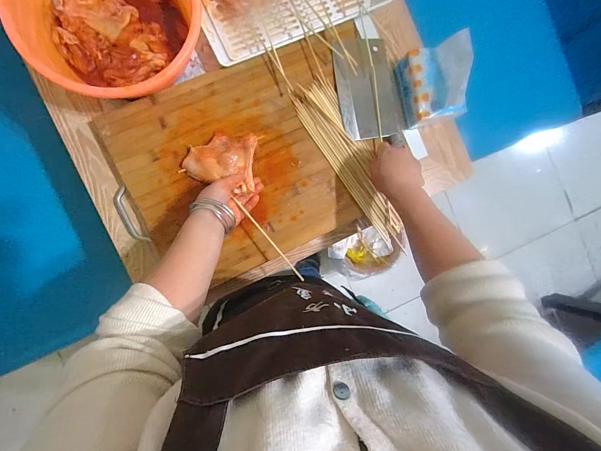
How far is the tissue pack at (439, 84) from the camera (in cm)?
53.2
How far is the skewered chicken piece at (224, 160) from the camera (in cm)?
49.4
